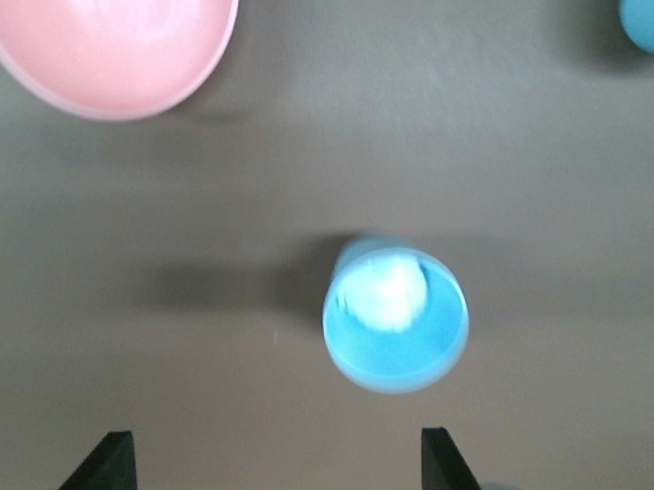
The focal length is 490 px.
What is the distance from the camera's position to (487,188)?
1.062 ft

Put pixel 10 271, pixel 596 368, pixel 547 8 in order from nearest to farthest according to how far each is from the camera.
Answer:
pixel 547 8 < pixel 10 271 < pixel 596 368

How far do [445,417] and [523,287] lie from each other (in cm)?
11.5

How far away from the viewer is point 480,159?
319 mm

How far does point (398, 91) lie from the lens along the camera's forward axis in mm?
306

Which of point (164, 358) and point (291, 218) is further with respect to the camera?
point (164, 358)

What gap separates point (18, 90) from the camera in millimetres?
301

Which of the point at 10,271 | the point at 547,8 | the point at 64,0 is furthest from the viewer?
the point at 10,271

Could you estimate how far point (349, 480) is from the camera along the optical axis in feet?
1.263

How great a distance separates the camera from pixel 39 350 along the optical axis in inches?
13.78

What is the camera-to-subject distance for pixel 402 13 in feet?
0.966

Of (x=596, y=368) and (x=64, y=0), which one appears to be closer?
(x=64, y=0)

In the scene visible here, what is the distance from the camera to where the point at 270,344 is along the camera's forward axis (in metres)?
0.351

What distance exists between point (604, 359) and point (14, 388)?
1.450 feet

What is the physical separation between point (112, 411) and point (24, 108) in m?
0.225

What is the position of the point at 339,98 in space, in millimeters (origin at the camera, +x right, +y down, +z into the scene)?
(8, -91, 307)

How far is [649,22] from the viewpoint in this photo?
0.269 metres

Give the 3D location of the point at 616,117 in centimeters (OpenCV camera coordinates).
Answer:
(18.3, -8.0, 31.3)

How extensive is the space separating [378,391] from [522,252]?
14.3cm

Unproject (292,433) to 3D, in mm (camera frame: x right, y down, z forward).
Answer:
(-26, 146, 372)

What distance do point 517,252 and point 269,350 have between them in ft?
0.614

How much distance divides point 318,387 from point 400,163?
173 mm

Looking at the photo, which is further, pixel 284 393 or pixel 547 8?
pixel 284 393
